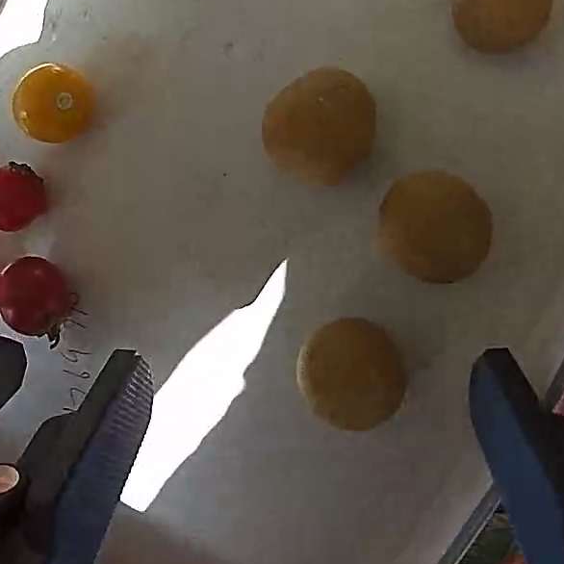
Give your best guess for how wide the tan round fruit at [352, 380] is. Report lengths in m.
Answer:
0.025 metres
I'd like the distance from the camera to the yellow tomato at [53, 98]. Report lengths in m.
Answer:
0.153 metres
What's the distance to the tan round fruit at [352, 380] from the camera position? Report lengths in m.
Answer:
0.138 metres
